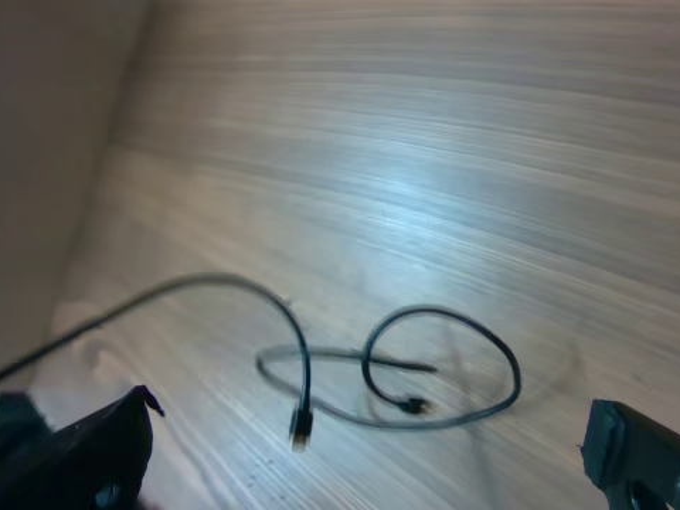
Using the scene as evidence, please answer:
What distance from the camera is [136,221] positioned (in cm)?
77.5

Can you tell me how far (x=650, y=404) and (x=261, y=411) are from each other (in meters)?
0.397

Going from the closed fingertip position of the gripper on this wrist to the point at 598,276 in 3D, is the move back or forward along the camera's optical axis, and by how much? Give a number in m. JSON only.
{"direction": "forward", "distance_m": 0.247}

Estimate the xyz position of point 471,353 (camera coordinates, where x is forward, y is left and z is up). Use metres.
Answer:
(0.396, -0.115, -0.086)

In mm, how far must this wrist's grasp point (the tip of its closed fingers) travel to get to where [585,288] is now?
313

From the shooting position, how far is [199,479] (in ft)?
1.943

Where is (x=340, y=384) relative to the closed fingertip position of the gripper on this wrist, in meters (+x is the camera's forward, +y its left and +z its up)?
(0.383, 0.006, -0.099)

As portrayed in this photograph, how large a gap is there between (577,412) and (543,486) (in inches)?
2.53

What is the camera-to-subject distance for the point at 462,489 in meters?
0.384

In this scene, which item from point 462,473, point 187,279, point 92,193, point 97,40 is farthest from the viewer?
point 92,193

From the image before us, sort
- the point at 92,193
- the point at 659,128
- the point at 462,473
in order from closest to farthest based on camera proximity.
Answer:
the point at 659,128 < the point at 462,473 < the point at 92,193

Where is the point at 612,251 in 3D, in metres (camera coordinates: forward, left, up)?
(0.337, -0.210, 0.003)

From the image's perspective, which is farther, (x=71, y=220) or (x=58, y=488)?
(x=71, y=220)

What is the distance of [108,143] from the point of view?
87.9cm

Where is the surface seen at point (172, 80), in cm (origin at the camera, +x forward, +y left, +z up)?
(77.4, 27.4, 28.8)

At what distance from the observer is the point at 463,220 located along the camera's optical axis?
418mm

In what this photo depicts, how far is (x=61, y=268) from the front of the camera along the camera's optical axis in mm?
899

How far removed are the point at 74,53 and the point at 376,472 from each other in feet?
2.705

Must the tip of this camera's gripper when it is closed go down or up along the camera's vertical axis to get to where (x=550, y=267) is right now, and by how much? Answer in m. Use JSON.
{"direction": "up", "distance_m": 0.025}

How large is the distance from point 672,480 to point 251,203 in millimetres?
571

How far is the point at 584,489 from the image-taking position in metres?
0.327

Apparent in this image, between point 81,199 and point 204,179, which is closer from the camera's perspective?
point 204,179

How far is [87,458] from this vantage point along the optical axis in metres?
0.077

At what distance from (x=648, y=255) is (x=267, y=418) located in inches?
16.56

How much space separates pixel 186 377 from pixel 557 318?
0.488m

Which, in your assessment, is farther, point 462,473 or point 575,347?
point 462,473

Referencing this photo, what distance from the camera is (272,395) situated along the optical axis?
21.05 inches
